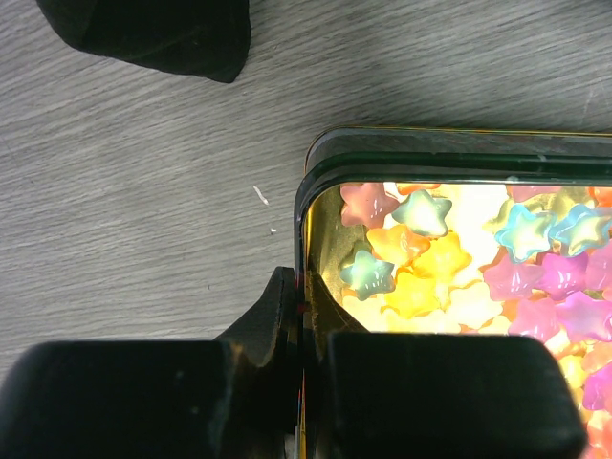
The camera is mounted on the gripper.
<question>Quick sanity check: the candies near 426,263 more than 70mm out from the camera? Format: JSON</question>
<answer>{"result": true}</answer>
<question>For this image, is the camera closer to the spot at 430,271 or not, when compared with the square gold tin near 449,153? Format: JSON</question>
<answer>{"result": false}</answer>
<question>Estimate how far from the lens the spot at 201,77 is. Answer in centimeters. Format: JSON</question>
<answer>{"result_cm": 16.2}</answer>
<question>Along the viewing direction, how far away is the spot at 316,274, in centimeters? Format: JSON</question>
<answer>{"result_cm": 13.1}</answer>
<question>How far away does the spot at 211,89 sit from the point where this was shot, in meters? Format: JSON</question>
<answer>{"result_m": 0.163}</answer>
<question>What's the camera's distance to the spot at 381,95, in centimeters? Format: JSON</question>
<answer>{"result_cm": 15.1}</answer>
